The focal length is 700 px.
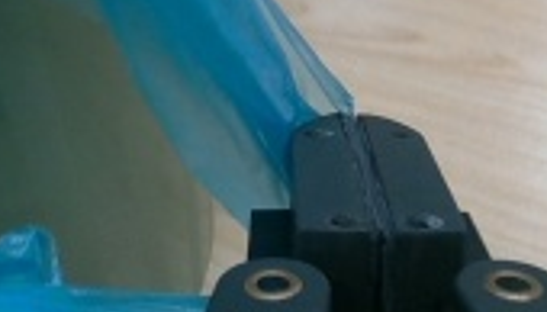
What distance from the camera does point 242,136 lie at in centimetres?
11.9

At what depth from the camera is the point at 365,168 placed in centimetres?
9.6

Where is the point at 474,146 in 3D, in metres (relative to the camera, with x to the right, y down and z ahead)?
(0.067, -0.003, 0.231)

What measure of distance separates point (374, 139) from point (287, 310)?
0.04 metres

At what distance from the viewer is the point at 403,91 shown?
0.831ft

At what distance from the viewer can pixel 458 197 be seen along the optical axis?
21.6cm

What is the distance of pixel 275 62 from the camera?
0.11 meters

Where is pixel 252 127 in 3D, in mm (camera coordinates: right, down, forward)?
(-3, -5, 115)

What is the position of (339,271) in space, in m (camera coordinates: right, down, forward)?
(0.008, 0.013, 0.080)

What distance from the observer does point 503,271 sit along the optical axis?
7.3 cm

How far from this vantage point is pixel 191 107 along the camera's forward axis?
0.12 meters

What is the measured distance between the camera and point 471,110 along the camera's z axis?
0.801 feet

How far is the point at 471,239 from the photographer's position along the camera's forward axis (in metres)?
0.09
